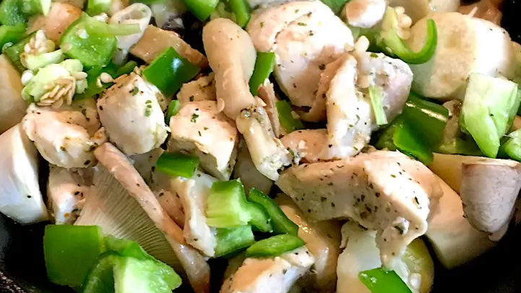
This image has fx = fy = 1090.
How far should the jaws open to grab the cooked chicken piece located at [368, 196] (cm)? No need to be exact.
4 cm.
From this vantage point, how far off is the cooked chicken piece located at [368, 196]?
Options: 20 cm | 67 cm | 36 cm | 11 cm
36 cm
